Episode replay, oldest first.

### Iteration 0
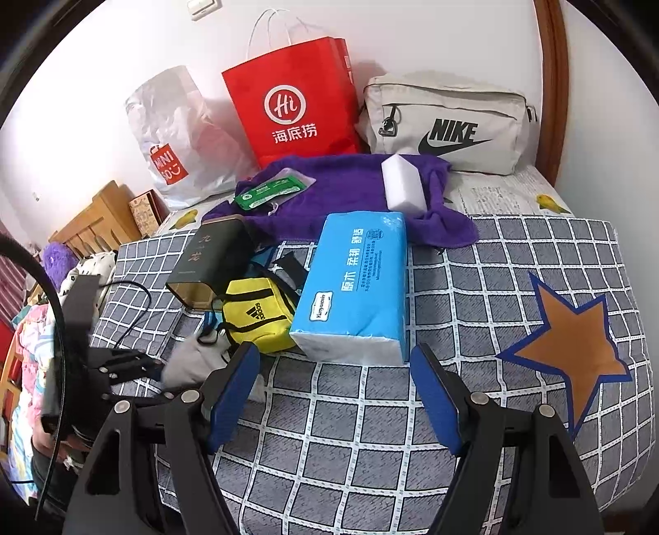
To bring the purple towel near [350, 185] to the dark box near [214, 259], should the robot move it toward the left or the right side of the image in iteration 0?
left

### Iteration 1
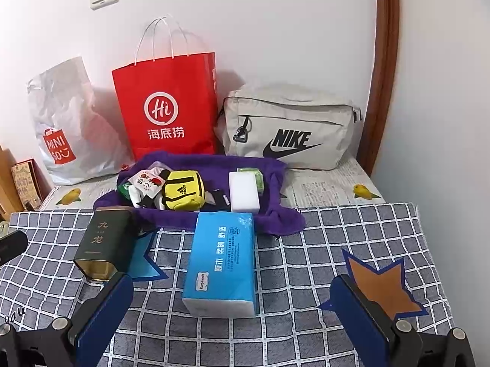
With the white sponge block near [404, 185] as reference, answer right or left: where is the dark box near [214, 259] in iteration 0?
left
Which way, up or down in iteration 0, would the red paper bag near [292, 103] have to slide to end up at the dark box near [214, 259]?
down
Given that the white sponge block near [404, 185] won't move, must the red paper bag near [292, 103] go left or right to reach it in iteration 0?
right
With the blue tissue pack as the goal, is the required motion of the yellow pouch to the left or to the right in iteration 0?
right
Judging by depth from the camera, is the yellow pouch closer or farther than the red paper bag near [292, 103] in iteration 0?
closer
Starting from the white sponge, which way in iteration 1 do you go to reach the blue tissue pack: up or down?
down
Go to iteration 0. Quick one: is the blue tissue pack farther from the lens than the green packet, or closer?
closer
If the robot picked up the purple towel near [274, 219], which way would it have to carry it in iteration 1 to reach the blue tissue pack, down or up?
down
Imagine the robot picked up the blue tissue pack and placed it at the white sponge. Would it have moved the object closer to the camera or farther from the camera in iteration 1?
farther
